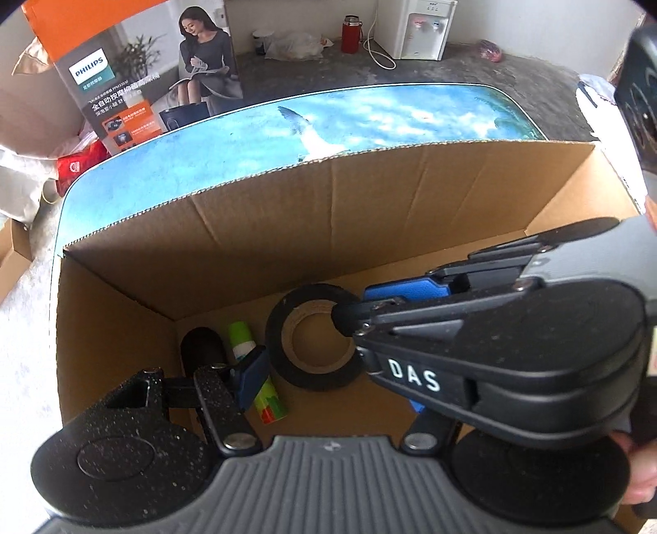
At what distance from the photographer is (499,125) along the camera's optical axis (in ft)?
0.949

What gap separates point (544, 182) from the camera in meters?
0.162

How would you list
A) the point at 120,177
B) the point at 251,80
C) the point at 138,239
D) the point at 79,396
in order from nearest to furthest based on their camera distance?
the point at 79,396 < the point at 138,239 < the point at 120,177 < the point at 251,80

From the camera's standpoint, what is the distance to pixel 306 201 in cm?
13.0

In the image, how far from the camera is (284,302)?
0.630 feet

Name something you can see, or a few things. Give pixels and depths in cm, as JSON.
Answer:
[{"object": "cardboard box", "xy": [370, 214], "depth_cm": 15.2}, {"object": "tape roll", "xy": [314, 349], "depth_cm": 18.5}, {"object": "green tube", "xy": [270, 404], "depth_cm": 16.9}]

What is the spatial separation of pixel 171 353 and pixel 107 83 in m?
0.771

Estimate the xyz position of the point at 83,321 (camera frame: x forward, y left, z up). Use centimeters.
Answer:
(10.0, 10.7, -1.7)

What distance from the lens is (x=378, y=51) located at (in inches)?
43.86

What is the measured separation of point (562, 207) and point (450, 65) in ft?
4.646

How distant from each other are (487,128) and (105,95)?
2.772ft

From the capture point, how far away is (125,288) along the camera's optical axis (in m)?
0.137

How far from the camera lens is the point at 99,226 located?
0.231m

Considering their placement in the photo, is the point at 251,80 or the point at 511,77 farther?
the point at 511,77

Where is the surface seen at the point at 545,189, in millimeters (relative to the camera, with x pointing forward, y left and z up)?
(173, -155, 65)

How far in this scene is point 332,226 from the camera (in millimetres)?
152

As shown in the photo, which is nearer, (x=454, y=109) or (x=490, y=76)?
(x=454, y=109)

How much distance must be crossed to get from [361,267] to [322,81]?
43.25 inches
